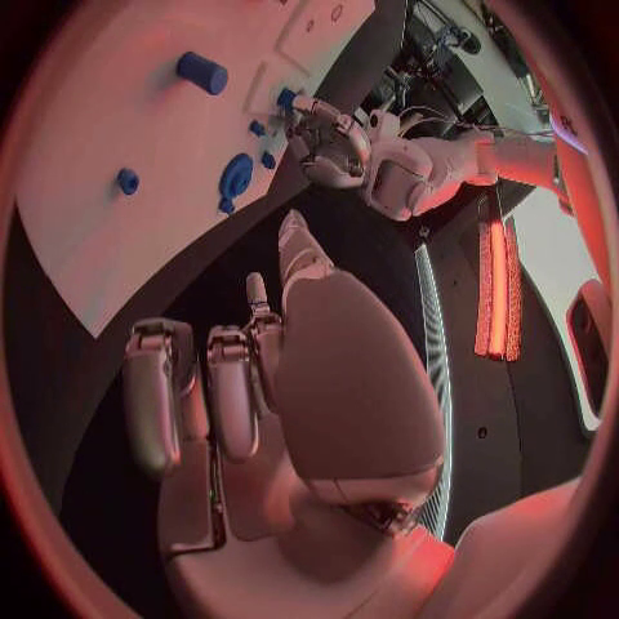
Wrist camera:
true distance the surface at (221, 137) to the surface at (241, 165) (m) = 0.058
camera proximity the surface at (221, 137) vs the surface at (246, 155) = surface at (221, 137)
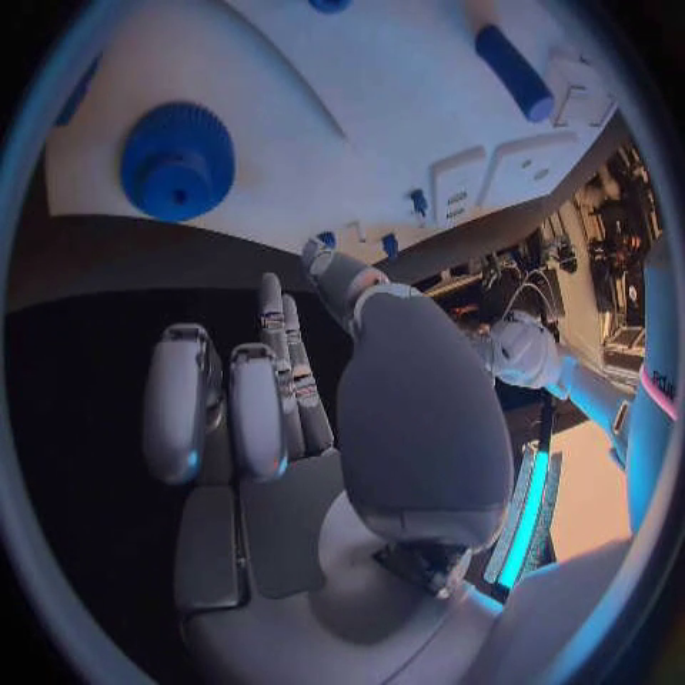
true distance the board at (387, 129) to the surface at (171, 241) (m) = 0.177
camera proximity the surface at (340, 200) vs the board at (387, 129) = board at (387, 129)
